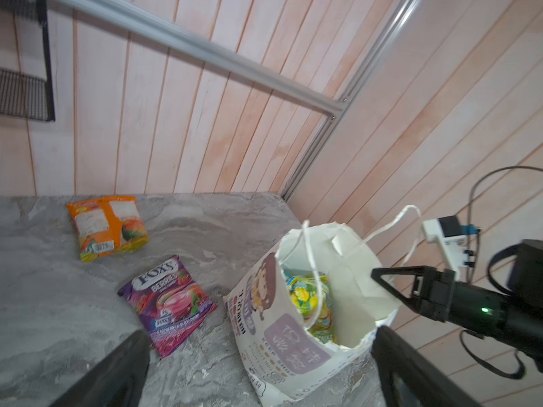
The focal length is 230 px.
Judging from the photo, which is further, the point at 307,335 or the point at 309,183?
the point at 309,183

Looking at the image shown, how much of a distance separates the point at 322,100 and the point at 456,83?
0.325m

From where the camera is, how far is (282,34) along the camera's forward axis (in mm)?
538

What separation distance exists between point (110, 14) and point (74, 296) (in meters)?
0.420

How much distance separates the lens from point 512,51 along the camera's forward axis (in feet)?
1.731

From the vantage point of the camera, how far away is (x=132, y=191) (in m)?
0.574

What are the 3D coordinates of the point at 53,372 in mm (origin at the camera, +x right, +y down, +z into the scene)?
(-305, 222, 300)

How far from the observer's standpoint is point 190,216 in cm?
61.8

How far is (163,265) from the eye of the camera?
1.495 ft

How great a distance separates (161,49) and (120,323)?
470 mm

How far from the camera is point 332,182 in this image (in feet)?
2.738

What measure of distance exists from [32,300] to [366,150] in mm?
851

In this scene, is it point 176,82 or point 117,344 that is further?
point 176,82

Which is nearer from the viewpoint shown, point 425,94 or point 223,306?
point 223,306

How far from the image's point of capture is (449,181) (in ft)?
2.009

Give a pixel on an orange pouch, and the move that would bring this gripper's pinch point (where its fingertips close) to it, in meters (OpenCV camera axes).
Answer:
(105, 228), offset (-0.328, -0.006, 0.347)

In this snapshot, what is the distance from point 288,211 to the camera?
879 mm

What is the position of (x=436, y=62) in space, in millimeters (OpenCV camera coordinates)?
(426, -343, 618)
